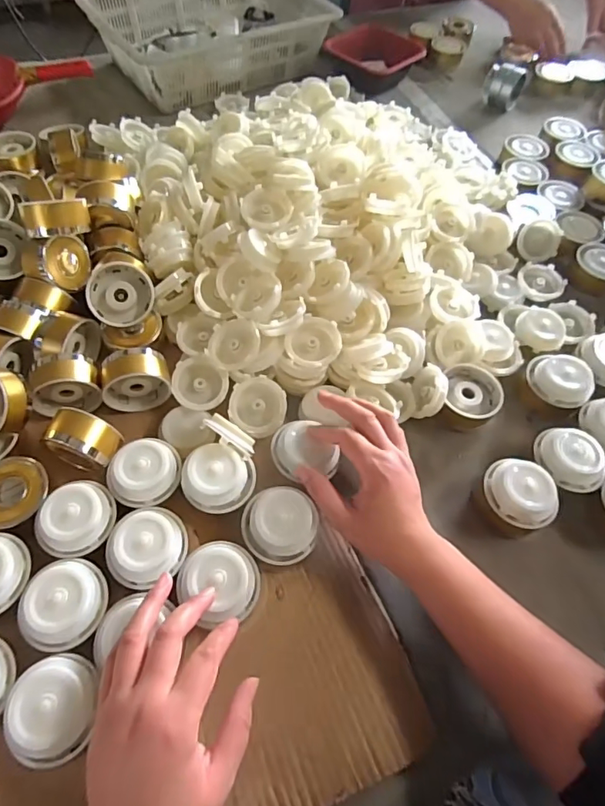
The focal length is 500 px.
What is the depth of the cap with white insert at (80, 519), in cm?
42.0
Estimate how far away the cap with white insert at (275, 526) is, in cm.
43.0
